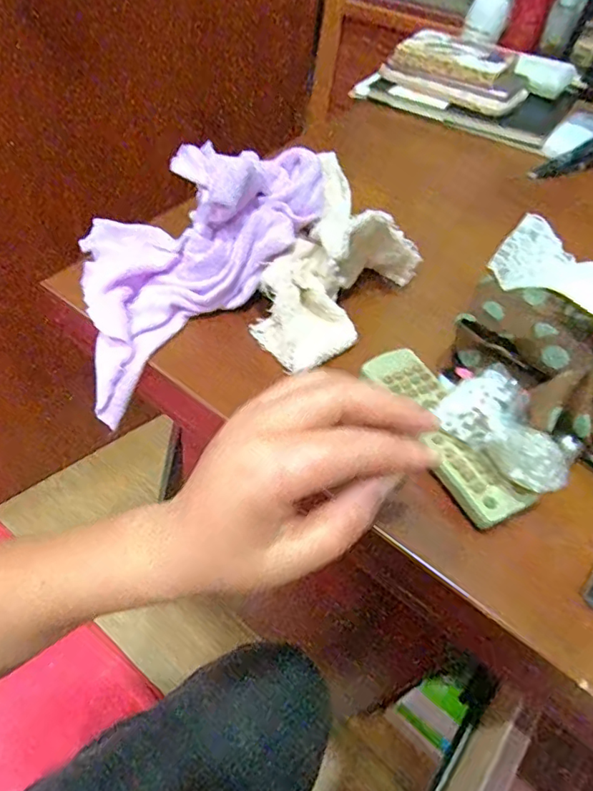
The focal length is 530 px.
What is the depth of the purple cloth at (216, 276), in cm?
39.7
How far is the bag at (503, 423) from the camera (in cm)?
29.2
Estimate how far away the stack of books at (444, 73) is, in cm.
60.9
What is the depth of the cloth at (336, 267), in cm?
36.7
